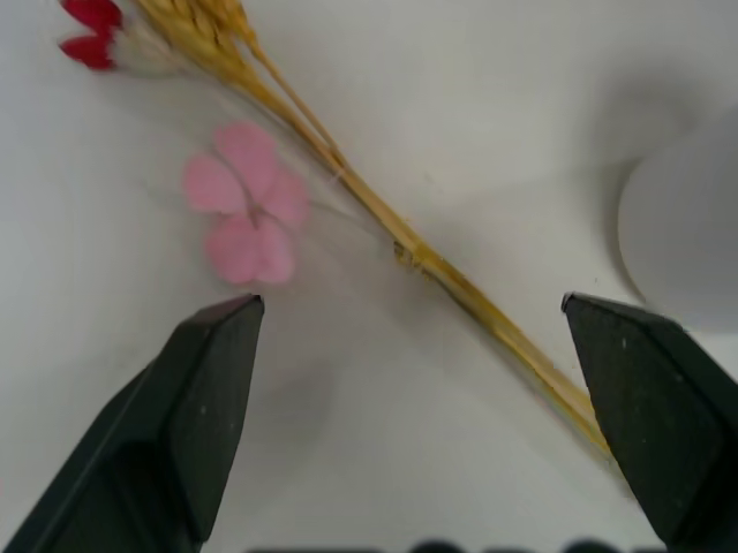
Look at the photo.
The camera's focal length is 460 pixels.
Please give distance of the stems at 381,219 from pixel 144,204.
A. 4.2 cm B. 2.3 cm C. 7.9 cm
C. 7.9 cm

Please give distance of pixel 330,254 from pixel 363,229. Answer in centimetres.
1.5 cm

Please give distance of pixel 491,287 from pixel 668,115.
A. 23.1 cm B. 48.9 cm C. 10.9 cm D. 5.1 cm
C. 10.9 cm

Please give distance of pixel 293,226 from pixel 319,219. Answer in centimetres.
0.9 cm

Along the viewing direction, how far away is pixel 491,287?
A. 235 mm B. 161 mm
B. 161 mm

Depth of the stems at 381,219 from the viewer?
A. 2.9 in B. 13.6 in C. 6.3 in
C. 6.3 in

